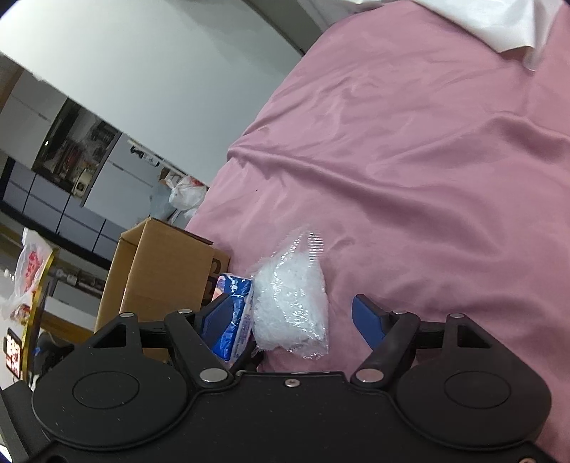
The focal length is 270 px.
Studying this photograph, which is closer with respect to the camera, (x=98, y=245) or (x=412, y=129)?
(x=412, y=129)

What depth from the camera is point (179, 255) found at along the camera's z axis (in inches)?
8.52

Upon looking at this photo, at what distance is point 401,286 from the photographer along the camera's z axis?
126 millimetres

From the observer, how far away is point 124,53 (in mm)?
775

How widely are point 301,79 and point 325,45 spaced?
8.1 cm

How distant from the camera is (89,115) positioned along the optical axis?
6.061 feet

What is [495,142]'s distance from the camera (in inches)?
4.37

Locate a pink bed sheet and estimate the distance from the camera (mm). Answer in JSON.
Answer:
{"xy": [410, 160], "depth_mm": 152}

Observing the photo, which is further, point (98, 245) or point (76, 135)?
point (98, 245)

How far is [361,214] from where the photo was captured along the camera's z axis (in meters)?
0.166

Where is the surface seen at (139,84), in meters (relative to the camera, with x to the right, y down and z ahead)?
(-0.672, -0.657, 0.883)

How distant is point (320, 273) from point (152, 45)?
127.1 centimetres

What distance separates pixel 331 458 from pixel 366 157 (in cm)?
18.0

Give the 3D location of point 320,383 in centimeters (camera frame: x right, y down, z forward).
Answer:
(0.7, 3.5, 5.5)

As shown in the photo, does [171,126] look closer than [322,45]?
No

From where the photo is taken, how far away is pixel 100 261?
2.364 meters

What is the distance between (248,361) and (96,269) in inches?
119.82

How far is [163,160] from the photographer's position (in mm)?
1304
